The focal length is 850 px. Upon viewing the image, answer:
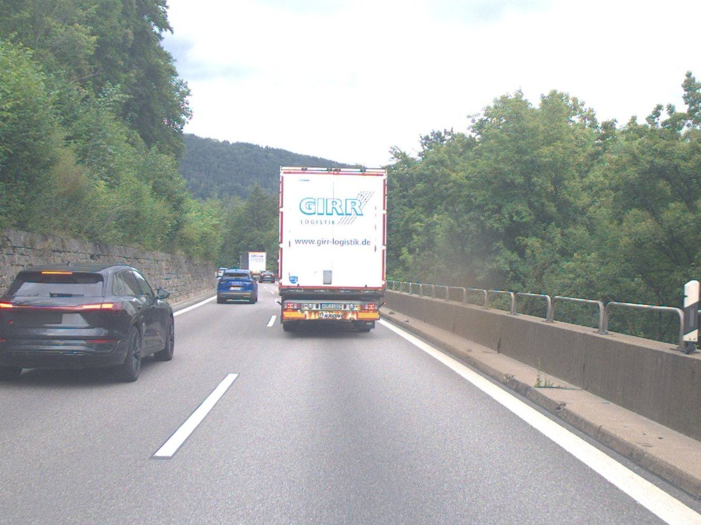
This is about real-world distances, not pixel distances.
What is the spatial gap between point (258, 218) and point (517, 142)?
22801mm

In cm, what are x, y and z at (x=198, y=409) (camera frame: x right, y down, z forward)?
(-174, 161, 975)

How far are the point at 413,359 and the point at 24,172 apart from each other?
942 centimetres

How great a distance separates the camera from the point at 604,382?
1019 cm

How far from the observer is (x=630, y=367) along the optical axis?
9.39m

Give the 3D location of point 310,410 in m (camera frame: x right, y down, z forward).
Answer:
(-0.46, 1.62, 9.74)

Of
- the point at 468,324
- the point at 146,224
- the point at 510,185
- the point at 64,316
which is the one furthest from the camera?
the point at 510,185

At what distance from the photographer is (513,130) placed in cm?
3805

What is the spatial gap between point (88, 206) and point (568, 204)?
23283 millimetres

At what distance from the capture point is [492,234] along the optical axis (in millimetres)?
45399

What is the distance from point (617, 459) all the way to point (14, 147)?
1461cm

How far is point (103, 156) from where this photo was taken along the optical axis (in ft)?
100

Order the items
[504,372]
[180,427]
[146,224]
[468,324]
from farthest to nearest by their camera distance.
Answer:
[146,224] > [468,324] > [504,372] > [180,427]

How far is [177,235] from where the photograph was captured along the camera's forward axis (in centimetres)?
4369

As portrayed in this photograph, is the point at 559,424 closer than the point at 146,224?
Yes

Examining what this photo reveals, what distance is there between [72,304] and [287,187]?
9452mm

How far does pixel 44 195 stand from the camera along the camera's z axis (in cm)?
1960

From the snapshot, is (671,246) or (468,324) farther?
(671,246)

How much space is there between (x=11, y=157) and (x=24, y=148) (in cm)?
33

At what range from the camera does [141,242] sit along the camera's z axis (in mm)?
32750

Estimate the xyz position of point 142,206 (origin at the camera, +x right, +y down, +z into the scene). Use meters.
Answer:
(-7.61, -1.94, 31.22)

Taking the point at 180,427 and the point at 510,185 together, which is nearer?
the point at 180,427

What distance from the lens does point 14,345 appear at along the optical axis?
33.1 feet
